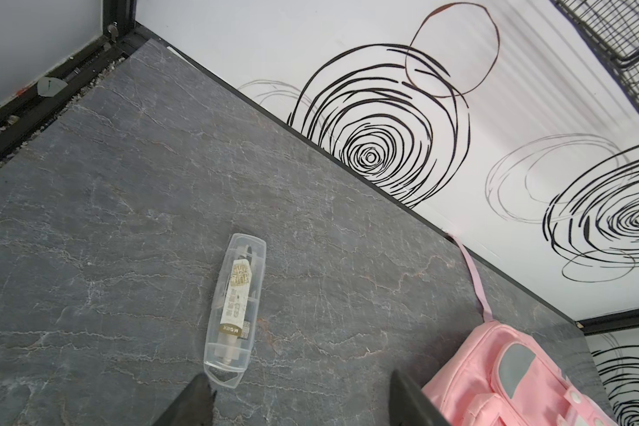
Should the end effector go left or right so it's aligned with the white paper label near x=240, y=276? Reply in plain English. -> Pretty sure it's left.
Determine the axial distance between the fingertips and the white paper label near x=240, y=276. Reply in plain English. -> Something like 7.2 in.
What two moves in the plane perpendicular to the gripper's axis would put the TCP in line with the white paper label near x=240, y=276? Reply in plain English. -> It's 2.4 in left and 3.8 in down in the gripper's frame.
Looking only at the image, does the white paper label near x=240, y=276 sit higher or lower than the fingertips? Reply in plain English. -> The white paper label near x=240, y=276 is higher in the image.
